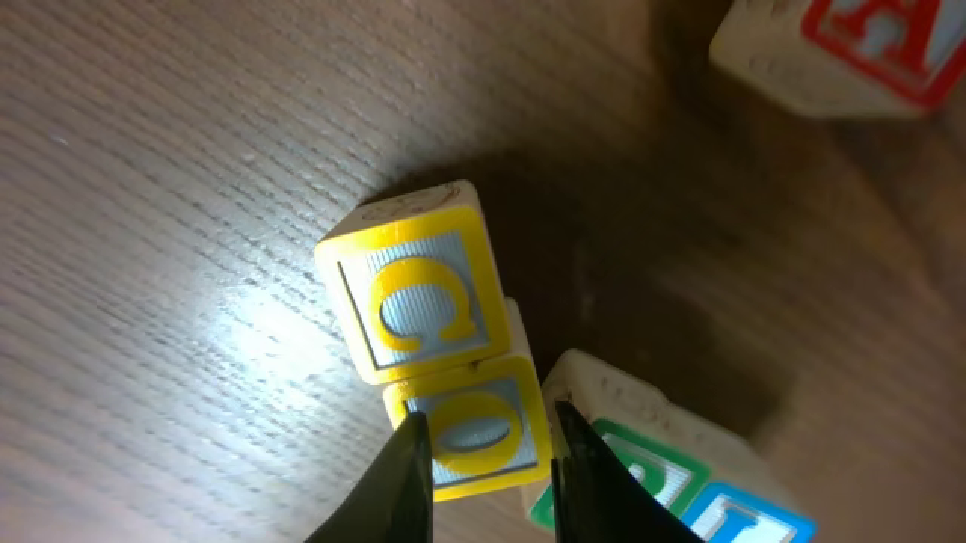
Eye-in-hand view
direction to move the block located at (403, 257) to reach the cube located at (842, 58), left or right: right
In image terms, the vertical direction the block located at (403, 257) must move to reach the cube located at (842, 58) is up.
